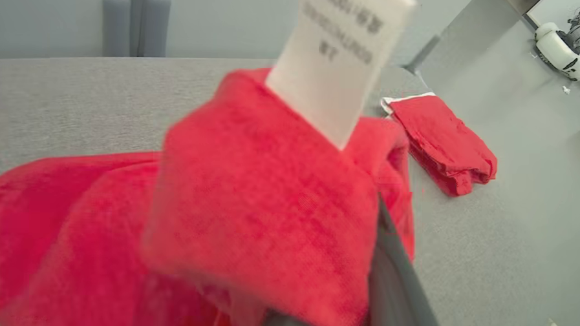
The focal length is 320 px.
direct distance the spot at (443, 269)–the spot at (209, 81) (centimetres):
32.5
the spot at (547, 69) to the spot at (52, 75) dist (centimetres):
357.3
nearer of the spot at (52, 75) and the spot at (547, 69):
spot at (52, 75)
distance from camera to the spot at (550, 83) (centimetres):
240.6
